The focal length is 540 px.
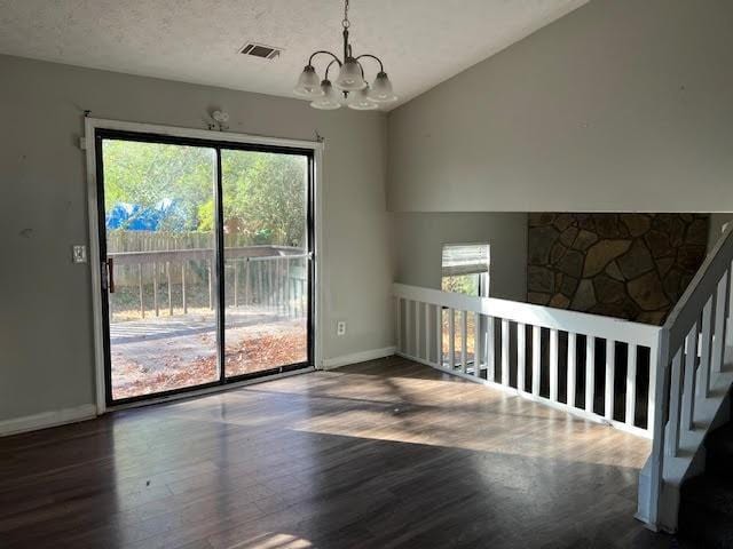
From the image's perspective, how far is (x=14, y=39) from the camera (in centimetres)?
313

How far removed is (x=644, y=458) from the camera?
3115 millimetres

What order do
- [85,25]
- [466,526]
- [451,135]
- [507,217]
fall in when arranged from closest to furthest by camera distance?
[466,526] < [85,25] < [451,135] < [507,217]

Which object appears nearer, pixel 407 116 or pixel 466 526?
pixel 466 526

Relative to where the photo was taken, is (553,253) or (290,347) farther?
(553,253)

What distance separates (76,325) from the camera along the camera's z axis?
3.69 metres

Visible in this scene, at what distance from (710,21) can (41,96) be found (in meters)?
4.02

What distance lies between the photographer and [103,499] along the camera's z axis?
107 inches

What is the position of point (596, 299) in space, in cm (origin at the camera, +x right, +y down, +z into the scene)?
(269, 29, 627)

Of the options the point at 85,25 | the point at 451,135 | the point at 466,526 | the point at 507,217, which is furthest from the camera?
the point at 507,217

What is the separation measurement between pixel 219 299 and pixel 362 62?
7.00ft

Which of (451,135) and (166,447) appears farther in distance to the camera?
(451,135)

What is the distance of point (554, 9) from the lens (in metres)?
3.51

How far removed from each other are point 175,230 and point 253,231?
0.64m

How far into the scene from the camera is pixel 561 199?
3.69m

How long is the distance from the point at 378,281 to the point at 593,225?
2835 millimetres

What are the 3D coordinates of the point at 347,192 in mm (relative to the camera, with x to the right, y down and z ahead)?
(-174, -752, 4926)

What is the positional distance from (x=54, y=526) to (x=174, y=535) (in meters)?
0.60

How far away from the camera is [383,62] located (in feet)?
12.9

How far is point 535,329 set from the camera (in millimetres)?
4062

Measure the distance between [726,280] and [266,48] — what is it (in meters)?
3.06

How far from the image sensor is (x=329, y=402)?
13.4 feet

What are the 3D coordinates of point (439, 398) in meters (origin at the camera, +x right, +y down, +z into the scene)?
(0.56, 0.96, 4.16)
